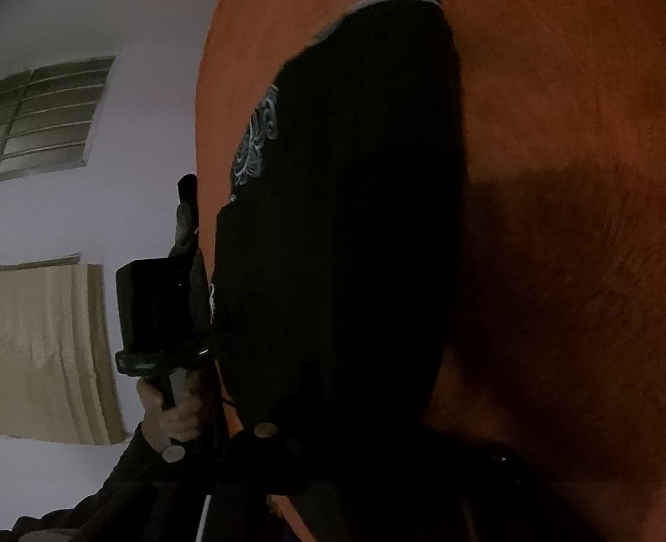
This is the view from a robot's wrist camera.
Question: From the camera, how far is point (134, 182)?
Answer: I'd say 90.4 cm.

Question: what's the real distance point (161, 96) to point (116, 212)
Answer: About 49.0 cm, straight-line.

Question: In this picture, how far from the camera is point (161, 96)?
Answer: 90.0 cm.

